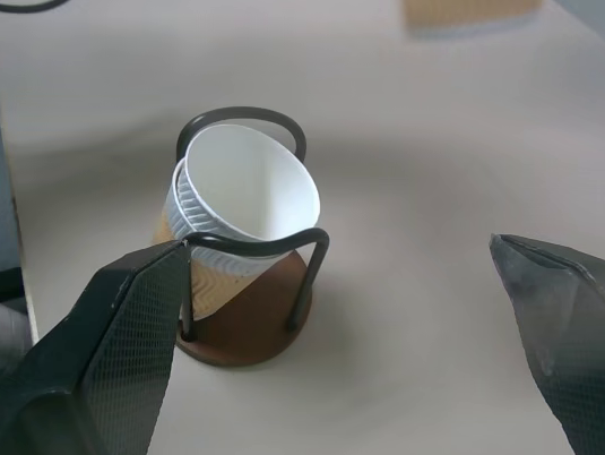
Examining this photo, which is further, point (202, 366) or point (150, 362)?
point (202, 366)

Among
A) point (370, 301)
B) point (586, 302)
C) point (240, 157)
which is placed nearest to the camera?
point (586, 302)

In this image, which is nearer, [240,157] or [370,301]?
[240,157]

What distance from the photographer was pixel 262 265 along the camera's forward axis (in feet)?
0.673

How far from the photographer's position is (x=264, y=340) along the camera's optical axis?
276 millimetres

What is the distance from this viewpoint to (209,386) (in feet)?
0.852

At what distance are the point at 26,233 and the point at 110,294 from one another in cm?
27.6

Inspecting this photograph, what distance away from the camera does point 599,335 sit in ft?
0.222

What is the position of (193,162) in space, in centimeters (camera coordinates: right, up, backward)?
(-4.9, 2.9, -20.1)

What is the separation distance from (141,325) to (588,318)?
7.1 cm

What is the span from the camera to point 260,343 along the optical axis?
27.5 cm

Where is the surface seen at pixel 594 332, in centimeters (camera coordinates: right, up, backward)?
(4.5, -1.6, -6.9)

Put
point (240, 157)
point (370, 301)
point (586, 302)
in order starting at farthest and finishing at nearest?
point (370, 301)
point (240, 157)
point (586, 302)

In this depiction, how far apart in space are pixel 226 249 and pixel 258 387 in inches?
4.77

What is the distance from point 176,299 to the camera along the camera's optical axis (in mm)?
93

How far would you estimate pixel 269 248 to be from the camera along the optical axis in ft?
0.588

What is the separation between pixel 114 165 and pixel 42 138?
0.064 metres

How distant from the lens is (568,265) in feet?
0.245

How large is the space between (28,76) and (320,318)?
325 millimetres

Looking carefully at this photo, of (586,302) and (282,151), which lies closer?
(586,302)

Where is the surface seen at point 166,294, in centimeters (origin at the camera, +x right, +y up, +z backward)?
(-2.6, -1.3, -8.7)

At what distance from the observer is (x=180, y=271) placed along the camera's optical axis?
0.096 m
